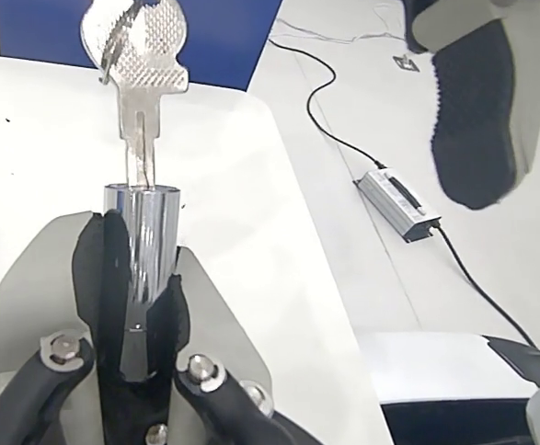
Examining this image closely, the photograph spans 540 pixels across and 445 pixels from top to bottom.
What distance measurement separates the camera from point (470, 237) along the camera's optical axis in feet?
5.911

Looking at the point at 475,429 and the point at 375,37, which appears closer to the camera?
the point at 475,429

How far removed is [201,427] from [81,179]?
0.430m

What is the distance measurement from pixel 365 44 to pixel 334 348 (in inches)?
100.16

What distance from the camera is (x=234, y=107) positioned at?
647 mm

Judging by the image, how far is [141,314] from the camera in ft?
0.321

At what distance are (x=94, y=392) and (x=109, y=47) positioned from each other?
7.7 centimetres

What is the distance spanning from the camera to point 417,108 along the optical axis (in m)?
2.352

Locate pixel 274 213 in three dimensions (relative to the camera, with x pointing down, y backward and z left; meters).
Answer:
(-0.010, -0.529, -0.004)

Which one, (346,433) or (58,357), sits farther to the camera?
(346,433)

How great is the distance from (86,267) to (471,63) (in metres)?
0.099

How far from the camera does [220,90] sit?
66.6 cm

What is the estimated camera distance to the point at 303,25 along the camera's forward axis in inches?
103.13

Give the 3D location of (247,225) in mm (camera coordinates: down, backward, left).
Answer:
(3, -501, 24)

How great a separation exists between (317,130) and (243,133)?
53.58 inches

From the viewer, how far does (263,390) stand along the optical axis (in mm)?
87

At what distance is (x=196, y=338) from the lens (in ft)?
0.296

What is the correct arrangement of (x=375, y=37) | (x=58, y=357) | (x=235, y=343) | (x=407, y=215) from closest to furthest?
1. (x=58, y=357)
2. (x=235, y=343)
3. (x=407, y=215)
4. (x=375, y=37)

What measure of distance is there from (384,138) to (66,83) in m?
1.678

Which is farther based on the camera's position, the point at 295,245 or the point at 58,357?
the point at 295,245

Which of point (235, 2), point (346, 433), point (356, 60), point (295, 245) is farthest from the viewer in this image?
point (356, 60)

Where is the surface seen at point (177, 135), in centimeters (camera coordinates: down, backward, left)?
(-11.2, -56.3, 11.5)

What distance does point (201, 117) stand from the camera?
60.7 centimetres
